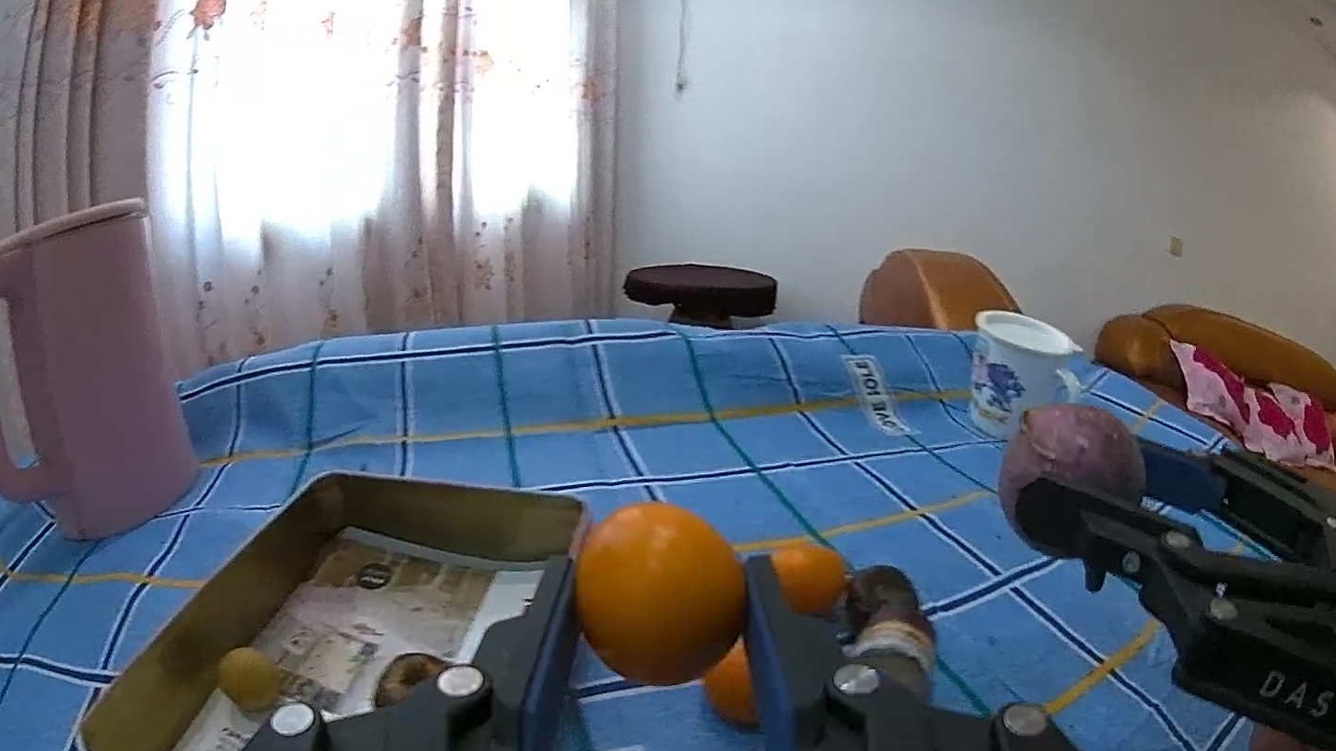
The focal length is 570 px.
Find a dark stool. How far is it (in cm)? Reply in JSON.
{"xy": [703, 294], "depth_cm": 208.2}
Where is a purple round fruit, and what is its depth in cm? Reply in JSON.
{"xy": [1082, 445], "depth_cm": 12.3}
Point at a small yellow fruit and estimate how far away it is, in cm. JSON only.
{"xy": [247, 677], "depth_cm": 16.1}
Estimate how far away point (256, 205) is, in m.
0.867
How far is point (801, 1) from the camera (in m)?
1.976
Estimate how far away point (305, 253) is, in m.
1.026
